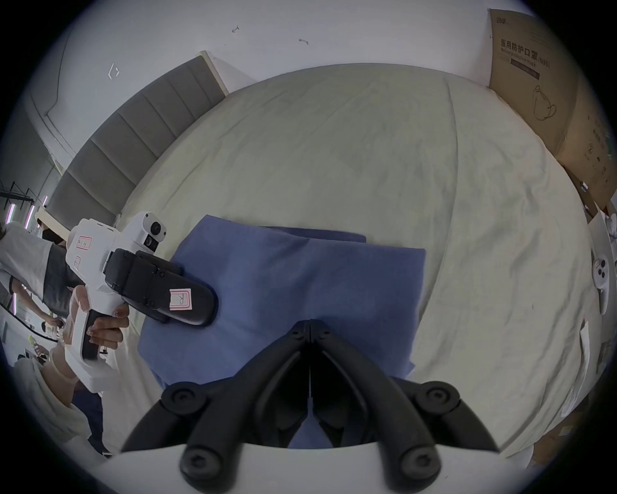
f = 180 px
Operator: Which one is deeper in the image, the spot at pixel (274, 89) or the spot at pixel (436, 333)?
Robot: the spot at pixel (274, 89)
Operator: how far away is the spot at pixel (410, 291) from the camera in this shot
Robot: 5.0 inches
Operator: Estimate the camera's range to the spot at pixel (387, 226).
Robot: 6.4 inches
Operator: Estimate the distance between the camera and the spot at pixel (447, 361).
Robot: 3.8 inches
Operator: How far does the camera sit from the spot at pixel (302, 274)?
Robot: 6.1 inches
